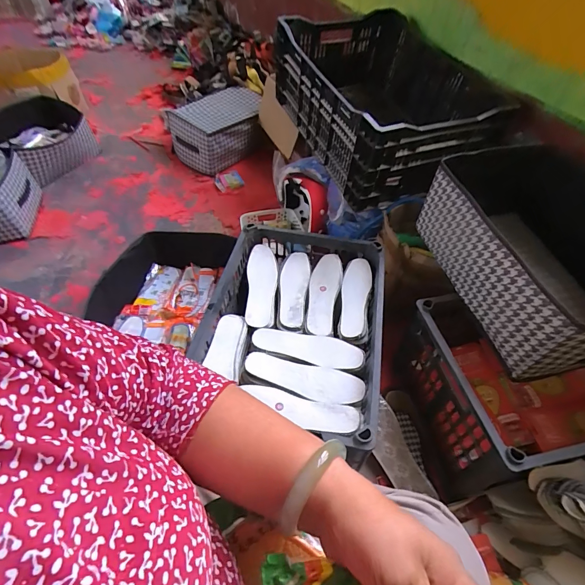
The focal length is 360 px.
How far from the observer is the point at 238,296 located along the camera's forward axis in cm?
89.7

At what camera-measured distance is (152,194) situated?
152.7 cm

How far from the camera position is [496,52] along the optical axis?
936 millimetres

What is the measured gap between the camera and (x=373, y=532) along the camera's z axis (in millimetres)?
223

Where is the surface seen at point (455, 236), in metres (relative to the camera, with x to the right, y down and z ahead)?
(0.322, -0.111, 0.717)

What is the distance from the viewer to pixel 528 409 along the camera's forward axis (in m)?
0.811

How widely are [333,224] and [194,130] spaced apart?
0.821 metres

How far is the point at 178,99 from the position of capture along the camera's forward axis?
2.167 meters

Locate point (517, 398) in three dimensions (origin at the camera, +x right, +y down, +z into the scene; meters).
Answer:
(0.511, 0.242, 0.826)

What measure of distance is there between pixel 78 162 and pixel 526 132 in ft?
6.000

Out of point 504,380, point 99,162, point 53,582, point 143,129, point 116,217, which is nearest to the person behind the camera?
point 53,582

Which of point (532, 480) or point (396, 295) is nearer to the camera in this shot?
point (532, 480)

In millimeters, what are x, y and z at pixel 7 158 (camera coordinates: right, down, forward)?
(-1077, -506, 1375)

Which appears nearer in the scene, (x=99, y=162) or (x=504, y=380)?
(x=504, y=380)

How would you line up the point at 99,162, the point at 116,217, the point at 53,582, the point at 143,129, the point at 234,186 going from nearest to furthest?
the point at 53,582 < the point at 116,217 < the point at 234,186 < the point at 99,162 < the point at 143,129

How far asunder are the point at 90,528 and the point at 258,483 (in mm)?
121

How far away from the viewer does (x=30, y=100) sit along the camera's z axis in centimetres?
179.1

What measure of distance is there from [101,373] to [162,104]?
239.8cm

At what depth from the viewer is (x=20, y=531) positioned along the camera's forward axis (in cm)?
15.1

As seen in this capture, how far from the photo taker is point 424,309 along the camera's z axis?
0.733 metres

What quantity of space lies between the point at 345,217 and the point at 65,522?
38.67 inches

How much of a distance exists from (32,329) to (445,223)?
2.394 feet

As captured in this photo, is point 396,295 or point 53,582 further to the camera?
point 396,295
